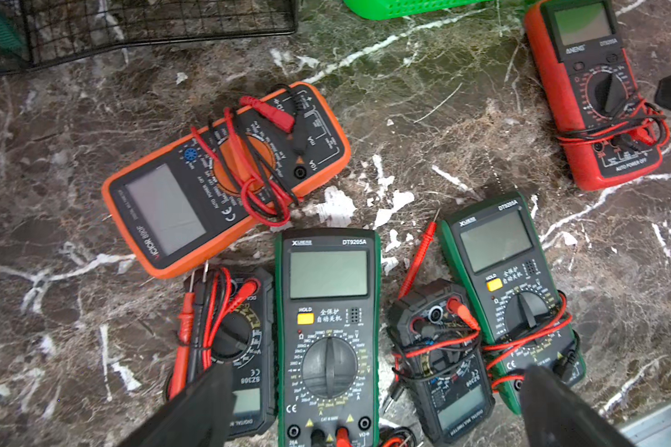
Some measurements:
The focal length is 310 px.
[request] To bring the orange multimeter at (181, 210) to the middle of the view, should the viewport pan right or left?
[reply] left
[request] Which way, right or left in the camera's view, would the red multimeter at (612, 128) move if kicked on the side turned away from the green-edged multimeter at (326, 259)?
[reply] left
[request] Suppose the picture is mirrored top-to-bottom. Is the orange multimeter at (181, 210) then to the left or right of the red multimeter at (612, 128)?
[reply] left
